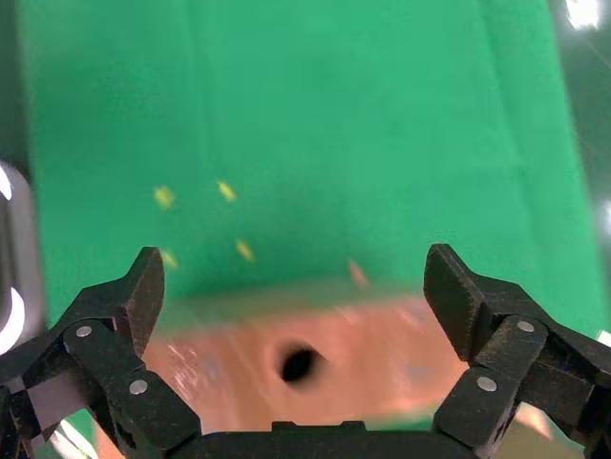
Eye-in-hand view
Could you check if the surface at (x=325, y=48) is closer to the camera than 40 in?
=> yes
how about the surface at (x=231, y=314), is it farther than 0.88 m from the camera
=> no
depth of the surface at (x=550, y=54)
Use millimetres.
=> The surface at (x=550, y=54) sits about 463 mm away.
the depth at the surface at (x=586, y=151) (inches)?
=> About 18.0 in.
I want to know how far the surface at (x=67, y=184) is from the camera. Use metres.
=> That's 0.392 m.
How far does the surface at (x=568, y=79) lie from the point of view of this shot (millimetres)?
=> It's 462 mm away.
